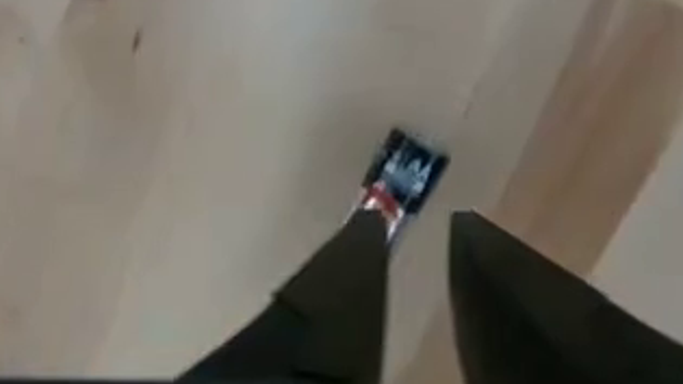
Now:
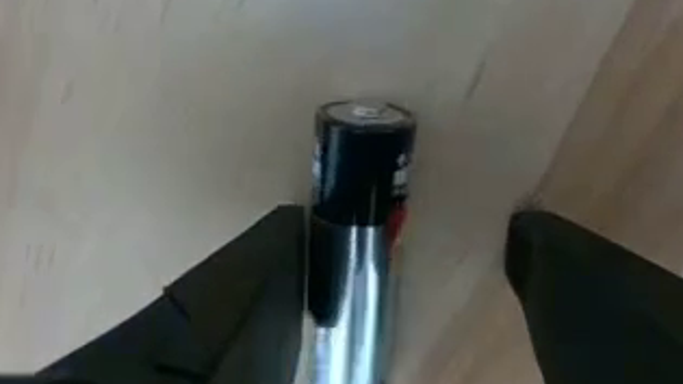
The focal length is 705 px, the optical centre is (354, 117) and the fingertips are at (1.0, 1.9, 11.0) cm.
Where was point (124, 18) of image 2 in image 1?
[230, 62]
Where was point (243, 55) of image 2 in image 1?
[307, 91]
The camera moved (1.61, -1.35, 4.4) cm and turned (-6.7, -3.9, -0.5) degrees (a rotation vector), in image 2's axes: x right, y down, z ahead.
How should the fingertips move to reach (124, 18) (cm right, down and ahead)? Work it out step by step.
Match in image 1: (230, 62)
Lens distortion: small
With the camera's turn undone = (230, 62) rotated by (6.7, 3.9, 0.5) degrees = (278, -22)
Parallax in x = 278 − 124 = 154 px
Pixels from centre = 278 − 354 = -76 px
Depth = (focal length × move right − pixels from centre × move ahead) ÷ parallax = (705 × 1.61 − (-76) × 4.4) ÷ 154 = (1135.05 − (-334.4)) ÷ 154 = 1469.45 ÷ 154 = 9.5 cm
Right of the camera = (x − centre x) × depth ÷ focal length = (124 − 354) × 9.5 ÷ 705 = -3.1 cm
Down from the camera = (y − centre y) × depth ÷ focal length = (18 − 117) × 9.5 ÷ 705 = -1.3 cm
Offset = (right, down, depth) − fingertips = (-3.1, -1.3, 9.5) − (1.0, 1.9, 11.0) = (-4.1, -3.2, -1.5) cm
If I closed now, would that point be between the fingertips? no
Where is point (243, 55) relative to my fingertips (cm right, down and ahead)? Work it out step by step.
Match in image 1: (307, 91)
Lens distortion: small
With the camera's turn undone = (307, 91) rotated by (6.7, 3.9, 0.5) degrees = (355, 8)
Parallax in x = 355 − 243 = 112 px
Pixels from centre = 355 − 354 = 1 px
Depth = (focal length × move right − pixels from centre × move ahead) ÷ parallax = (705 × 1.61 − 1 × 4.4) ÷ 112 = (1135.05 − 4.4) ÷ 112 = 1130.65 ÷ 112 = 10.1 cm
Right of the camera = (x − centre x) × depth ÷ focal length = (243 − 354) × 10.1 ÷ 705 = -1.6 cm
Down from the camera = (y − centre y) × depth ÷ focal length = (55 − 117) × 10.1 ÷ 705 = -0.9 cm
Offset = (right, down, depth) − fingertips = (-1.6, -0.9, 10.1) − (1.0, 1.9, 11.0) = (-2.6, -2.8, -0.9) cm
If I closed now, would that point be between the fingertips? no
